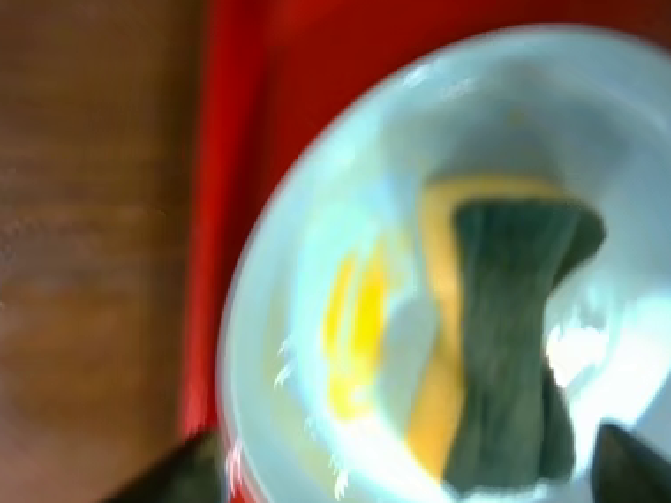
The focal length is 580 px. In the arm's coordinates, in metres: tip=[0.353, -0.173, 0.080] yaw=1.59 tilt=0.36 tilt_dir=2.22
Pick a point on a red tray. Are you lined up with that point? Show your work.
Red tray: pixel (338, 4)
Where the gripper would land: (328, 298)
Error right in the image ≈ 0.005 m
Error up in the image ≈ 0.084 m
Image right, in the arm's axes = (cos(yaw), sin(yaw)) = (cos(1.59), sin(1.59)) = (-0.019, 1.000)
Image up, in the arm's axes = (-sin(yaw), cos(yaw)) = (-1.000, -0.019)
Move = error right × image right + error up × image up = 0.005 × (-0.019, 1.000) + 0.084 × (-1.000, -0.019) = (-0.084, 0.003) m
Goal = tip + move = (0.353, -0.173) + (-0.084, 0.003) = (0.269, -0.170) m
Length of the move = √((-0.084)² + 0.003²) = 0.084 m
Lined up (within 0.02 m)? 0.084 ≥ 0.02, so no
